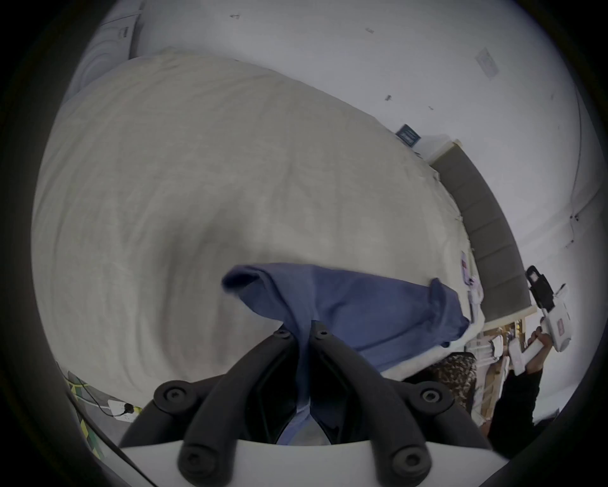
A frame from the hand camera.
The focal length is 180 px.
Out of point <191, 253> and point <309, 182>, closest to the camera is point <191, 253>.
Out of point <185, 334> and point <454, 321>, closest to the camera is point <185, 334>.
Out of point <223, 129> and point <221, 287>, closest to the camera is point <221, 287>.
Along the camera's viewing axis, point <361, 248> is 30.7 centimeters out.
